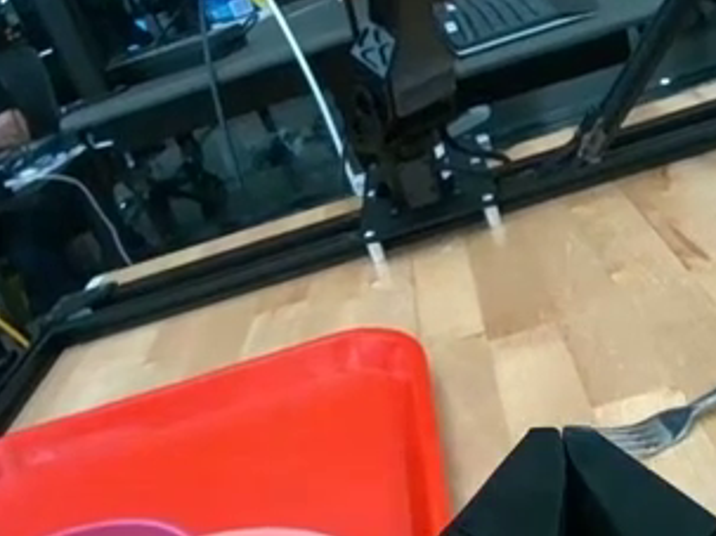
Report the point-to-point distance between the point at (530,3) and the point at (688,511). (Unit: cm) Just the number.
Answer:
109.2
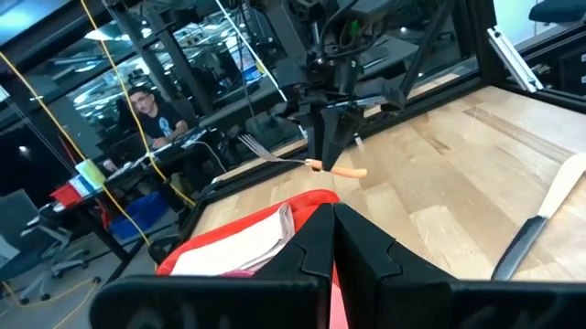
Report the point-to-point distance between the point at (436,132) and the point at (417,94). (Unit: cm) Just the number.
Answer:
18.4
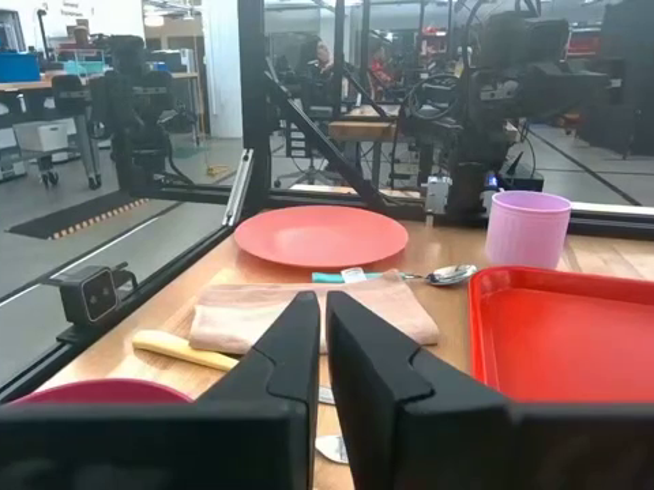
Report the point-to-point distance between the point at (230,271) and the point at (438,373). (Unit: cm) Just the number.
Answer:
50.5
